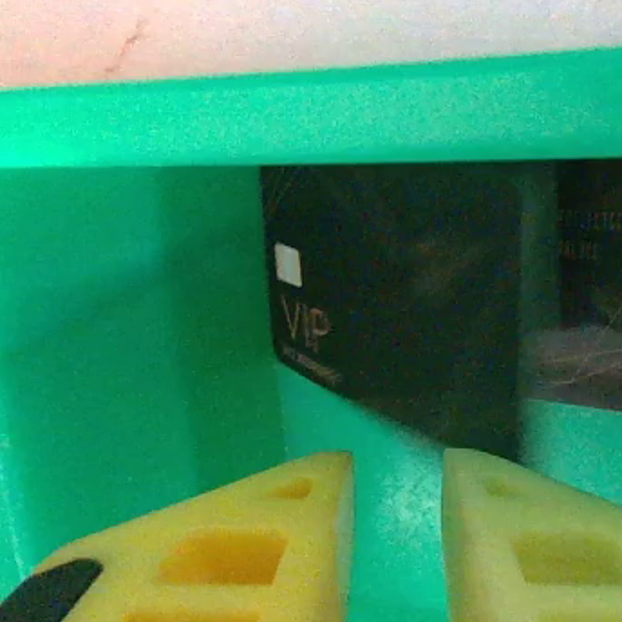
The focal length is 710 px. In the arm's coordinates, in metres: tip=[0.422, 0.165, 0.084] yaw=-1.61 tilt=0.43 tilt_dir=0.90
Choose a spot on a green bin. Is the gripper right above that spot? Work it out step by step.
Green bin: at (87, 143)
Where the gripper would land: (485, 355)
Gap right in the picture ≈ -0.036 m
Gap up in the picture ≈ 0.045 m
Picture right, in the arm's axes = (cos(yaw), sin(yaw)) = (cos(-1.61), sin(-1.61)) = (-0.039, -0.999)
Picture up, in the arm's axes = (-sin(yaw), cos(yaw)) = (0.999, -0.039)
Move = gap right × picture right + gap up × picture up = -0.036 × (-0.039, -0.999) + 0.045 × (0.999, -0.039) = (0.046, 0.034) m
Target = tip + move = (0.422, 0.165) + (0.046, 0.034) = (0.468, 0.199) m
Length of the move = √(0.046² + 0.034²) = 0.057 m
Lined up (within 0.02 m)? 0.057 ≥ 0.02, so no
